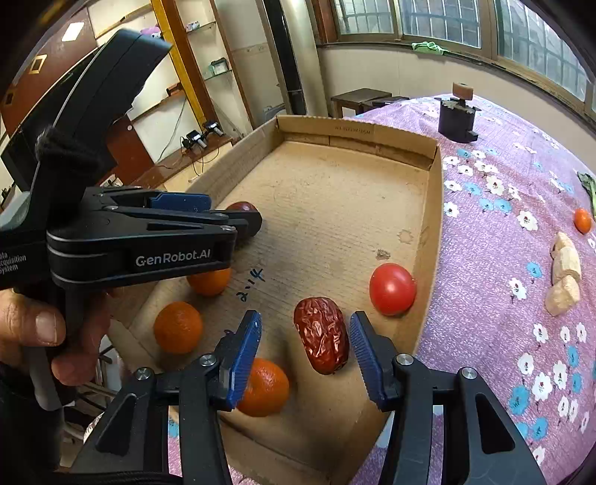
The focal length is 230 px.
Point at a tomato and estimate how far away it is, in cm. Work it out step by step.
Pixel: (392, 287)
Edge pixels: (371, 302), (411, 275)
Apparent size = √((411 − 371)² + (302 − 275)²) = 48 px
True size ≈ 2.8 cm
Distance = focal length × true size ÷ apparent size = 230 × 2.8 ÷ 48 = 13.4 cm
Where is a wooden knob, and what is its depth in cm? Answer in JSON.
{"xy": [462, 91], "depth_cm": 20.1}
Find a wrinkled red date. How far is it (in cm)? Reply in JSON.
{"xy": [317, 315], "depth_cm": 12.0}
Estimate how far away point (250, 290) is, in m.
0.159
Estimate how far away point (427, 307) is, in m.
0.103
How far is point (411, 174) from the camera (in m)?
0.216
